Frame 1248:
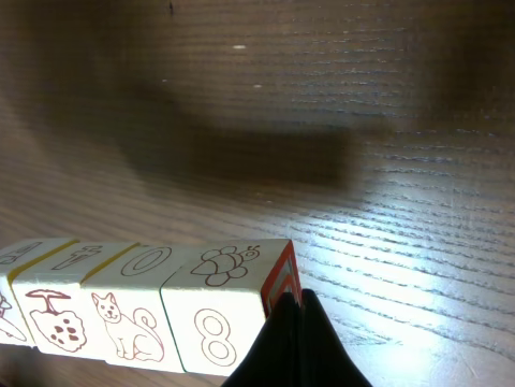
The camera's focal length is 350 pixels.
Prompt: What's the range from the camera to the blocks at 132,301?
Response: The camera is 10.1 centimetres from the blocks at 132,301.

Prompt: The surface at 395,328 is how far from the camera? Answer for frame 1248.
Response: About 15.0 centimetres from the camera.

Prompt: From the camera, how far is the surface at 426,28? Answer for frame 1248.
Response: I'd say 11.1 centimetres.

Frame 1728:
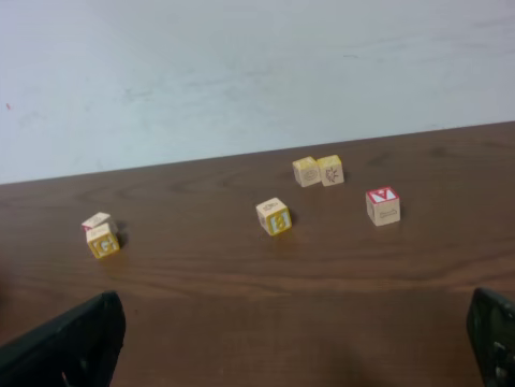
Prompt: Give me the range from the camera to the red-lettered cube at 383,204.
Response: Maybe 36.3 centimetres.

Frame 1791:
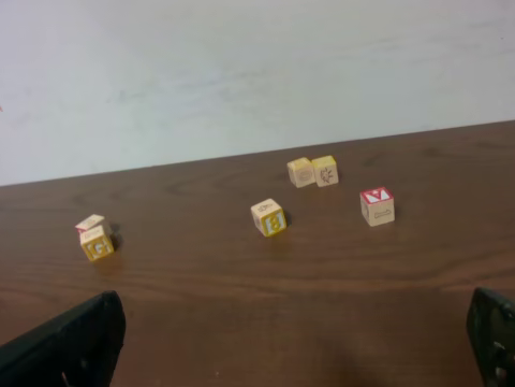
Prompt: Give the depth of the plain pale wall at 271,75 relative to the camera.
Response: 56.3 centimetres from the camera.

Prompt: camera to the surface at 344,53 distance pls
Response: Roughly 51.8 centimetres from the viewpoint.

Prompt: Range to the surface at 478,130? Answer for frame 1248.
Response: The surface at 478,130 sits about 11.3 centimetres away.

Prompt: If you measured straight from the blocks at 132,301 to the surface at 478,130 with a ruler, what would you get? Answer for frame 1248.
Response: 12.3 centimetres

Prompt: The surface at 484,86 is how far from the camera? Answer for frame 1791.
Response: 49.2 centimetres from the camera.

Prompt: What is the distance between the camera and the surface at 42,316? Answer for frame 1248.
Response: The surface at 42,316 sits about 11.7 centimetres away.

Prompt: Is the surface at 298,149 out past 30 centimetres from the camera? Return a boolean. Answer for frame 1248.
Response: False

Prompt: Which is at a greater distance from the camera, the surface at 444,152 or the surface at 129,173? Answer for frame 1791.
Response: The farther one is the surface at 129,173.

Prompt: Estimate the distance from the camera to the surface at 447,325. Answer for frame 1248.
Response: The surface at 447,325 sits about 13.8 centimetres away.

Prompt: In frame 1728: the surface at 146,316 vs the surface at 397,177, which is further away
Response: It would be the surface at 397,177.

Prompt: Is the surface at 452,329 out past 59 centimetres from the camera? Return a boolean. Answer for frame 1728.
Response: False

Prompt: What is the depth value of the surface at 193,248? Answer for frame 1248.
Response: Around 11.7 centimetres.

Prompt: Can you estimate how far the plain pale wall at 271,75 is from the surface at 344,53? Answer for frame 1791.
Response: Roughly 12.2 centimetres in a straight line.

